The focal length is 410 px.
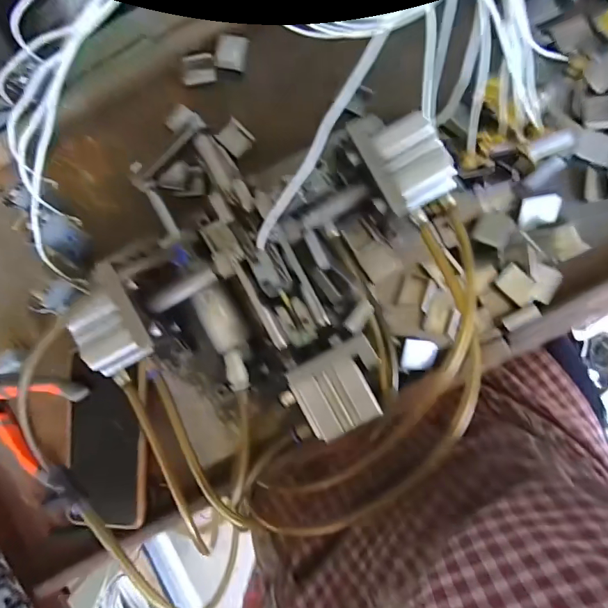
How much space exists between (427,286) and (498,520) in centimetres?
18.9

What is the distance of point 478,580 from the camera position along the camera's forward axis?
0.22 metres

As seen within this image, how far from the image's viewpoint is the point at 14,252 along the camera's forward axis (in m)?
0.43

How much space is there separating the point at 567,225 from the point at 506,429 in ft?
0.64

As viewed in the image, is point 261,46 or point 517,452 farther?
point 261,46

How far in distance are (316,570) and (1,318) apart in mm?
402

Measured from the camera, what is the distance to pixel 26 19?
0.35 m

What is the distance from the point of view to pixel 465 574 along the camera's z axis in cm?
22.6

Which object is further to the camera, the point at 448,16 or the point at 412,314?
the point at 412,314

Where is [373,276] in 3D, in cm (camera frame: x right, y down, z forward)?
(6.3, -2.5, 36.7)

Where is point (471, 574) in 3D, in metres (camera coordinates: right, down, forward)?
(0.092, 0.149, 0.224)

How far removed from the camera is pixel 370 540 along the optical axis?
0.34 m

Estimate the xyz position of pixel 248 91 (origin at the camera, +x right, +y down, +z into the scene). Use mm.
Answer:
(-54, -206, 394)

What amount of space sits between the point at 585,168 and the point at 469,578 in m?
0.35

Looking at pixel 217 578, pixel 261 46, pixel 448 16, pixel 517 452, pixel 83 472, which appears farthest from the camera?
pixel 217 578

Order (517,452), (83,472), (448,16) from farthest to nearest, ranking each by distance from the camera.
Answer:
(83,472) → (517,452) → (448,16)

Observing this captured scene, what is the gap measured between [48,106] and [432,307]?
13.36 inches

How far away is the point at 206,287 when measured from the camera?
335 millimetres

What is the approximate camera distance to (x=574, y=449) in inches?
14.05

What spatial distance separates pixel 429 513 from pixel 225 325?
22.2 centimetres

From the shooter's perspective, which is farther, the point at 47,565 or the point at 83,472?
the point at 83,472

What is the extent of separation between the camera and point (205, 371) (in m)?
0.39

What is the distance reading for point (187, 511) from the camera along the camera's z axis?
346 mm
